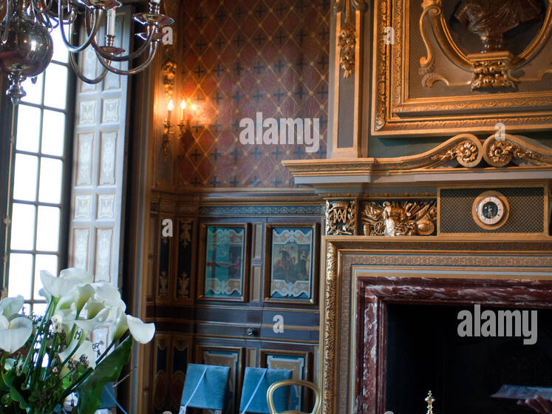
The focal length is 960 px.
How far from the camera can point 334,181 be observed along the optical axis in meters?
7.71

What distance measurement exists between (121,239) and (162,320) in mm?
870

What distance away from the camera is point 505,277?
23.3 feet

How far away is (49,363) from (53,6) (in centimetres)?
643

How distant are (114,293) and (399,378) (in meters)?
5.76

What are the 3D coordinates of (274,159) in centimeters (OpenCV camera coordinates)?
(-1, -44, 885)

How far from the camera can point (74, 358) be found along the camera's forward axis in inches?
87.6

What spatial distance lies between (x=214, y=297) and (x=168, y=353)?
2.31 feet

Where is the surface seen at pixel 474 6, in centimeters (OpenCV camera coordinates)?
(155, -156, 744)

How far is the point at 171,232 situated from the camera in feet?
30.0

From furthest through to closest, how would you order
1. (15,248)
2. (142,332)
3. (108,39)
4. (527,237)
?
(15,248) → (527,237) → (108,39) → (142,332)

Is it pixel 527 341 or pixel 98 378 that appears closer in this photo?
pixel 98 378

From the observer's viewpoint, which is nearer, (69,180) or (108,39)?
(108,39)

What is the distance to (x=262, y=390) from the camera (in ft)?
27.5

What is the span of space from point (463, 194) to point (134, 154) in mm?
3267

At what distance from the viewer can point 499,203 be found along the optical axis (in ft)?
23.5

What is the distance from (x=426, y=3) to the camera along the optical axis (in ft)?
25.0

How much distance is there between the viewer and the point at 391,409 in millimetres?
7585

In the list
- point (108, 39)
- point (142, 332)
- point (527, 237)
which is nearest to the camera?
point (142, 332)

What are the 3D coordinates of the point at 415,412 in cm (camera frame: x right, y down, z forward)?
(113, 165, 786)

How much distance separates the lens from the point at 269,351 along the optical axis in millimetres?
8624

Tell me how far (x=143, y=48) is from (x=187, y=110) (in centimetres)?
481

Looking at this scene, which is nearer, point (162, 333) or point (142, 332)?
point (142, 332)
